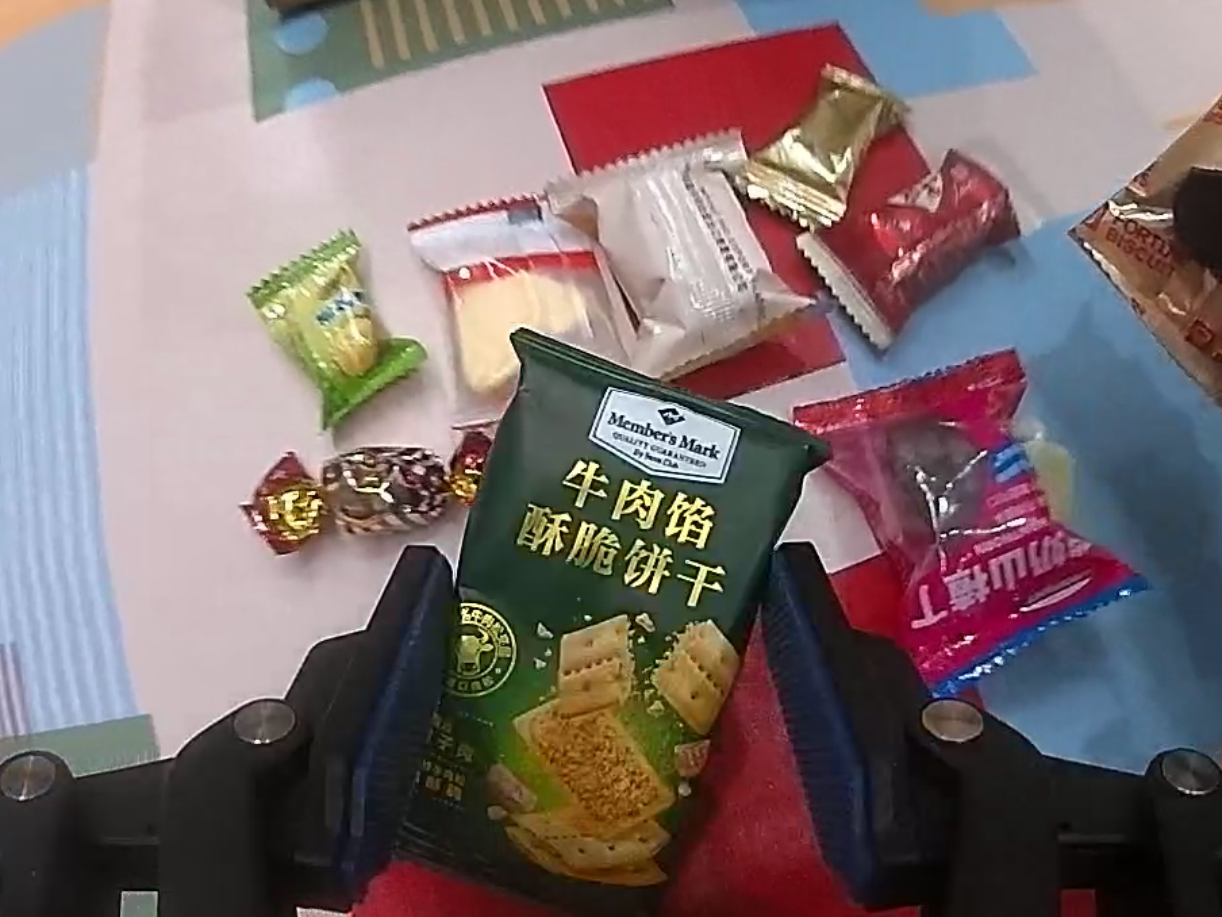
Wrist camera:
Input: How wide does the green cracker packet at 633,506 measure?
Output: about 4.0 cm
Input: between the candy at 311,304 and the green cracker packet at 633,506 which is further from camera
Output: the candy
